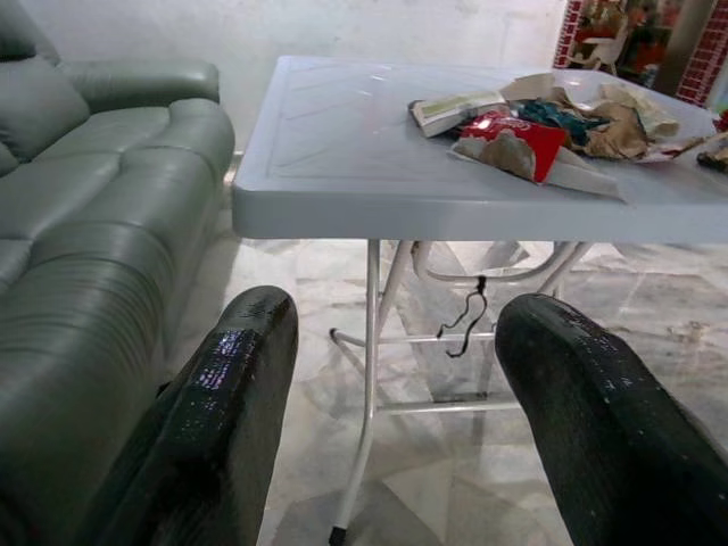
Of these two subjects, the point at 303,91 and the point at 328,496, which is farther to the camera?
the point at 328,496

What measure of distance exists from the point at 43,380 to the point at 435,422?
2.581ft

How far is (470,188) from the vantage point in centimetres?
39.3

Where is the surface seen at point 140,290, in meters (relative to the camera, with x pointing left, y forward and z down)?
(0.411, 0.834, 0.034)

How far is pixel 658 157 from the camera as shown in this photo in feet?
1.57

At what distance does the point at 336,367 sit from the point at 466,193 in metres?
0.90

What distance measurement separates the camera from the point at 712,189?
1.424 feet

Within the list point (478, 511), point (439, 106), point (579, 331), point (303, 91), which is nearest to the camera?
point (579, 331)

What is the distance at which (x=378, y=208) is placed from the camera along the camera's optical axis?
37.3 centimetres

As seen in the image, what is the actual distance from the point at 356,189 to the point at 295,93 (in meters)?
0.37

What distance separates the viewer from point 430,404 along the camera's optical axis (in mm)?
1045

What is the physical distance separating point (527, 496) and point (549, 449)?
3.302 feet

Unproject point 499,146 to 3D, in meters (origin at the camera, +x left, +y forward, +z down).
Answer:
(-0.128, 0.445, -0.121)

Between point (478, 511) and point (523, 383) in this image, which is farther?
point (478, 511)

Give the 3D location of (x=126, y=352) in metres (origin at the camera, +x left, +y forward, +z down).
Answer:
(0.396, 0.758, 0.133)

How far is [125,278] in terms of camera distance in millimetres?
821

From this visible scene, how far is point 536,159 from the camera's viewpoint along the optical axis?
421mm

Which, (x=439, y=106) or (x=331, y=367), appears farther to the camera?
(x=331, y=367)

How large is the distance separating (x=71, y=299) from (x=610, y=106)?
0.83 m

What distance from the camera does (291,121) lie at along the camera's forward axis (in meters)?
0.54

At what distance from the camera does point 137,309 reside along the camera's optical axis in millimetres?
811

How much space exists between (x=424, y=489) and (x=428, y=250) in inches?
20.29

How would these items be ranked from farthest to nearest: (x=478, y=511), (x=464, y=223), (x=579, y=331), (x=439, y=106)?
(x=478, y=511)
(x=439, y=106)
(x=464, y=223)
(x=579, y=331)
